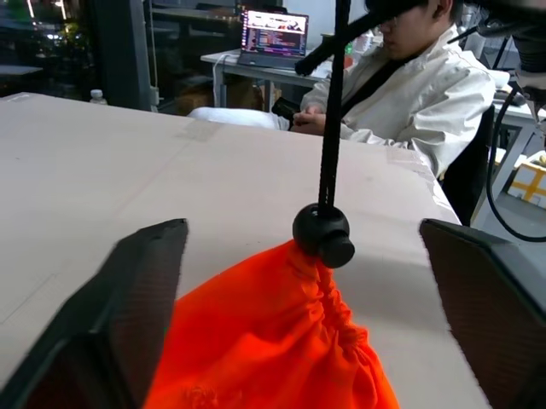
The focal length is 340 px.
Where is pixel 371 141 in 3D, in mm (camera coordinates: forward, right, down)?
(856, 251, -162)

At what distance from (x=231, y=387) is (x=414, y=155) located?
546 millimetres

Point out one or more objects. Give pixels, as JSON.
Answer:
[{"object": "black cord stopper", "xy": [324, 234]}]

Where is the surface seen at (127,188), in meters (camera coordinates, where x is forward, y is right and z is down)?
(0.389, -0.167, -0.019)

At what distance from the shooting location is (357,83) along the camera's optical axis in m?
1.113

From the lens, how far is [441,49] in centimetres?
92.1

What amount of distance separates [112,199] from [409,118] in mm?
763

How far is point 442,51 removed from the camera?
918 millimetres

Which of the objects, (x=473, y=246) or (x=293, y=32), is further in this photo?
(x=293, y=32)

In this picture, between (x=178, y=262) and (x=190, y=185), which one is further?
(x=190, y=185)

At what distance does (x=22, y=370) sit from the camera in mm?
53

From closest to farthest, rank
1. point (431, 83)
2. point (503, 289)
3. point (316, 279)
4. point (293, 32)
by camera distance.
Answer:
point (503, 289) < point (316, 279) < point (431, 83) < point (293, 32)

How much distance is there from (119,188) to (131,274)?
1.166 feet

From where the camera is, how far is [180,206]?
0.367 metres

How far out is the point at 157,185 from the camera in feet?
1.315

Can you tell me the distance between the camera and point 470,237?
79 mm

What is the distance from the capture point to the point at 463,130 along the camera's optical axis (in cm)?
81.5

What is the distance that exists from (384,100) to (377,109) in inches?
1.31
